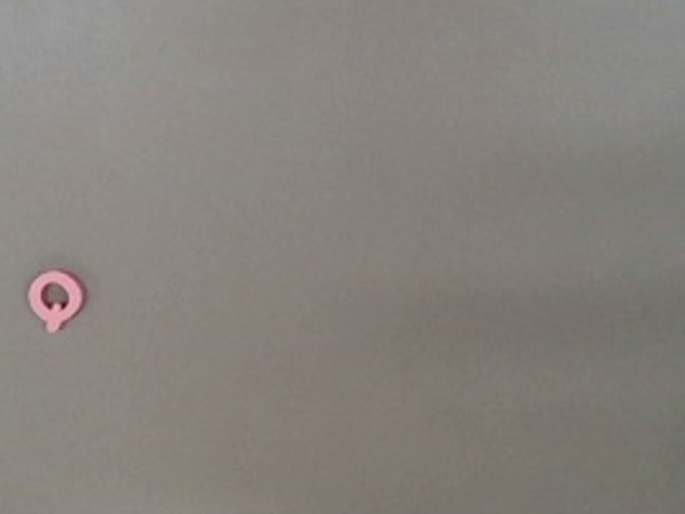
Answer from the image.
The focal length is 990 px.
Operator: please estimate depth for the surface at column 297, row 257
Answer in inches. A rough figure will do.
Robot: ~24 inches
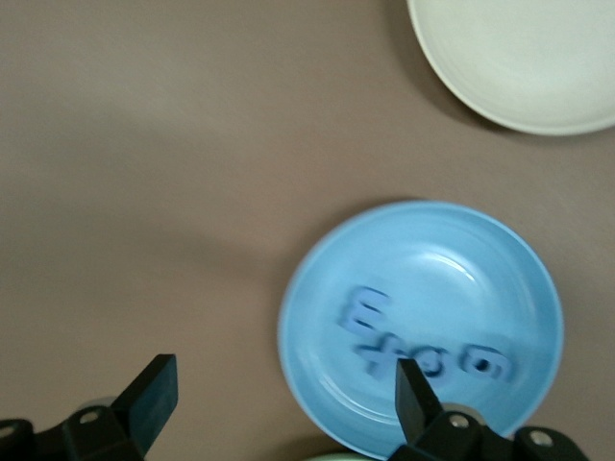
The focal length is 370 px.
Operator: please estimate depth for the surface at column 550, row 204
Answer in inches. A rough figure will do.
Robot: ~11 inches
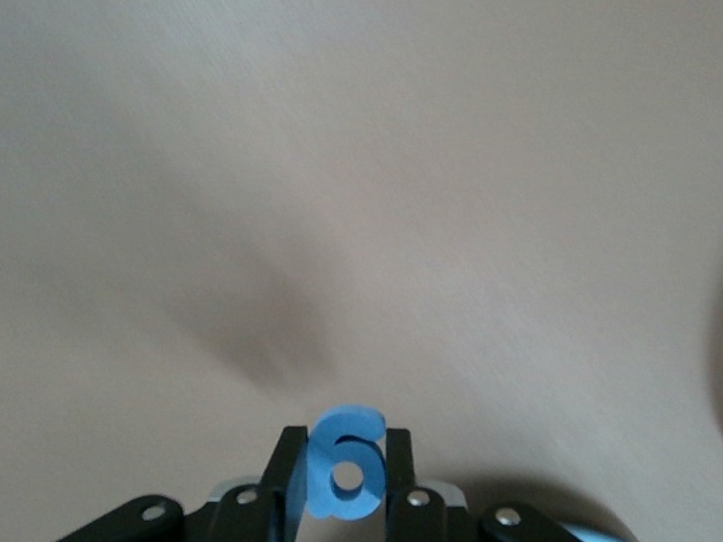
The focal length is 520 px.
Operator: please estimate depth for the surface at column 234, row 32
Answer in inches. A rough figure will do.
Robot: ~7 inches
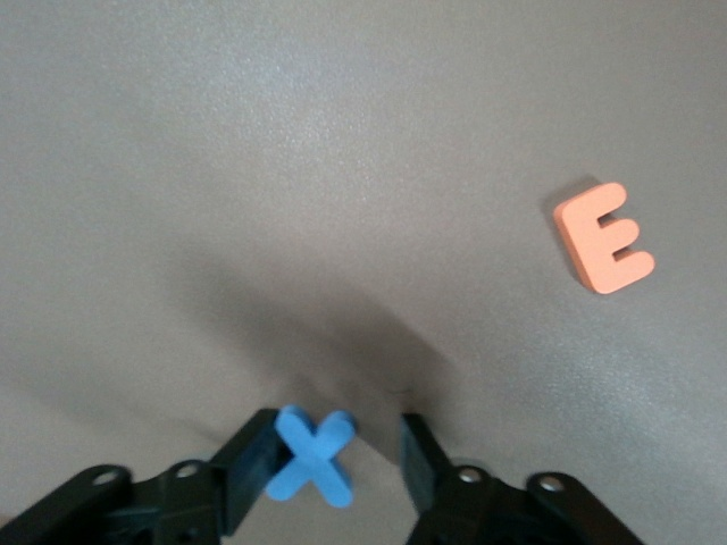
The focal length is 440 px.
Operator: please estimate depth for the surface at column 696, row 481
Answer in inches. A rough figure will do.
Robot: ~6 inches
